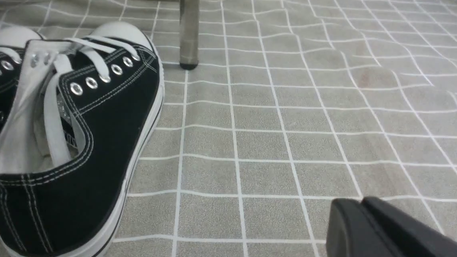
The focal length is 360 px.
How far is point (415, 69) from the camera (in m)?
0.449
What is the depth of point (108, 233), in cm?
23.5
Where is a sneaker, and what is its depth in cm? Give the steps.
Pixel: (81, 123)
Endpoints: (5, 125), (134, 167)
Size in the image = √((134 - 5)² + (167 - 125)²) = 136 px
Physical size ≈ 9.3 cm
Depth = focal length · physical size / size in the image = 360 · 9.3 / 136 = 24.6 cm
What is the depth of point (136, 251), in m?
0.242
